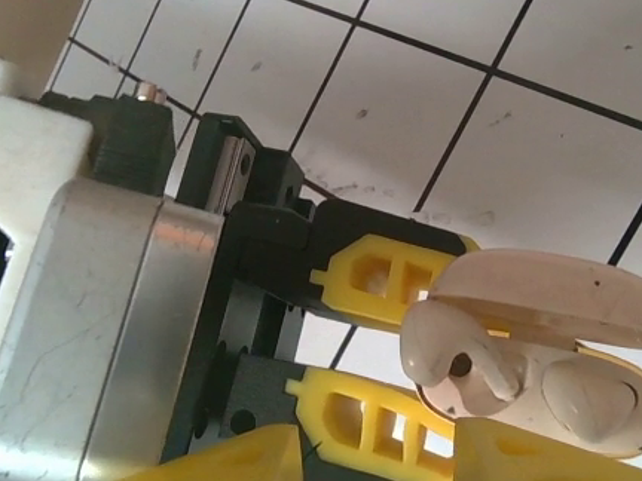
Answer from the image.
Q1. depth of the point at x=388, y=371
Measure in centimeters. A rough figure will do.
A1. The camera is 31 centimeters from the point at x=388, y=371.

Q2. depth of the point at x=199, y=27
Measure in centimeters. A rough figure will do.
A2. The camera is 44 centimeters from the point at x=199, y=27.

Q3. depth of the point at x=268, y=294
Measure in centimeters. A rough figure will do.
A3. The camera is 15 centimeters from the point at x=268, y=294.

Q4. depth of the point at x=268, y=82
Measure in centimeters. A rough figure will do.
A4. The camera is 39 centimeters from the point at x=268, y=82.

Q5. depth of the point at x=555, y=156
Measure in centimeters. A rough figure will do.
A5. The camera is 27 centimeters from the point at x=555, y=156.

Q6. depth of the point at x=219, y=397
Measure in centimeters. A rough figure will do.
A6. The camera is 14 centimeters from the point at x=219, y=397.

